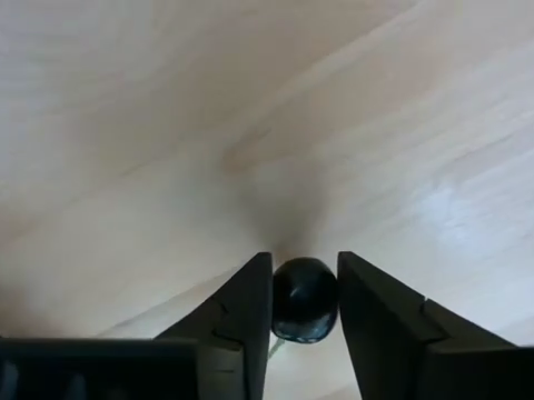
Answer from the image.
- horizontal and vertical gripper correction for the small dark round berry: Right 0.2 cm, down 0.5 cm
